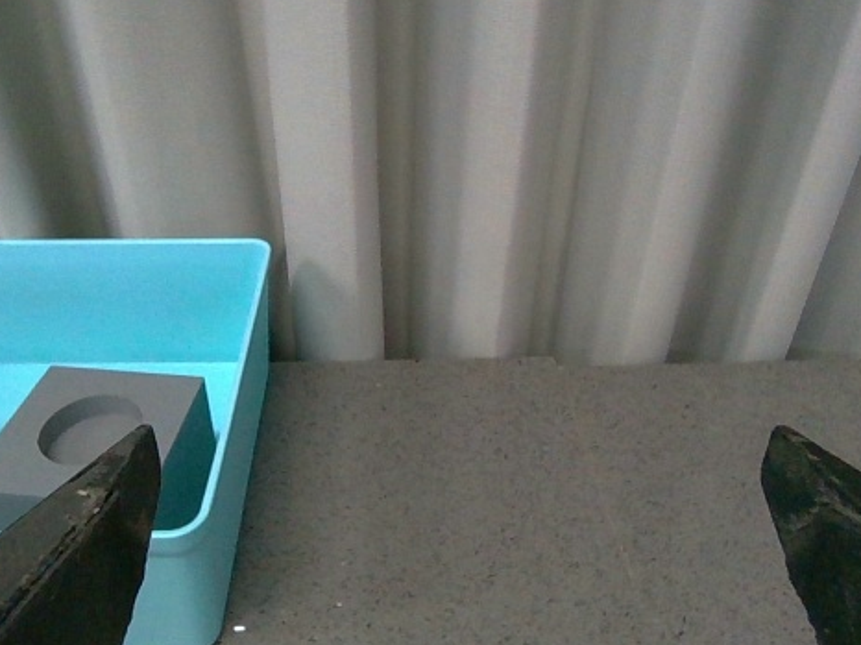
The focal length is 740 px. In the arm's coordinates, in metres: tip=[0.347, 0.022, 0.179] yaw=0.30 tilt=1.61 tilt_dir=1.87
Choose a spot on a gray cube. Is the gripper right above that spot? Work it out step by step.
Gray cube: at (76, 411)
Where the gripper would land: below the picture
Error right in the picture ≈ -0.178 m
Error up in the picture ≈ 0.233 m
Picture right, in the arm's axes = (cos(yaw), sin(yaw)) = (cos(0.30), sin(0.30)) = (0.955, 0.296)
Picture up, in the arm's axes = (-sin(yaw), cos(yaw)) = (-0.296, 0.955)
Move = error right * picture right + error up * picture up = -0.178 * (0.955, 0.296) + 0.233 * (-0.296, 0.955) = (-0.239, 0.170) m
New position = tip + move = (0.347, 0.022) + (-0.239, 0.170) = (0.108, 0.192) m
Distance to move = sqrt((-0.239)^2 + 0.170^2) = 0.293 m
Lined up (within 0.02 m)? 0.293 >= 0.02, so no
